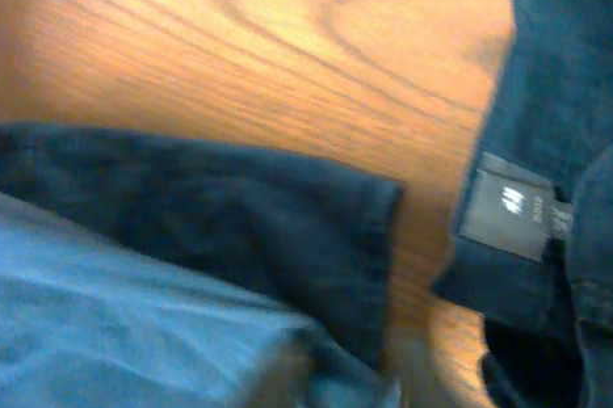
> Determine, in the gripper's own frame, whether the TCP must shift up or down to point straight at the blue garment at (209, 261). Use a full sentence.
For pointing at the blue garment at (209, 261), the required vertical shift in the gripper's frame is down.
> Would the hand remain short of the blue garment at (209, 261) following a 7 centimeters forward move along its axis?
yes
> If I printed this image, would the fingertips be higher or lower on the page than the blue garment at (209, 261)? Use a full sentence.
The fingertips are lower in the image.
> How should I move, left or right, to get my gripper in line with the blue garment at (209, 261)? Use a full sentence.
To reach the blue garment at (209, 261), the hand has to go left.
